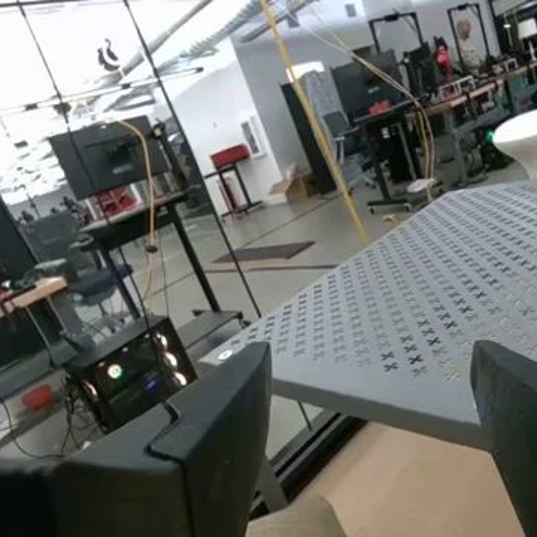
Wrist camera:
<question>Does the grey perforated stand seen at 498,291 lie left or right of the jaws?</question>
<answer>right</answer>
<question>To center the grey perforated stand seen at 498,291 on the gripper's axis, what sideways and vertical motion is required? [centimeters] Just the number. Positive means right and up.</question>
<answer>8.1, -4.0</answer>
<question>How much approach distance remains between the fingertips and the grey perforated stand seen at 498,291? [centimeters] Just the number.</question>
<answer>13.8</answer>
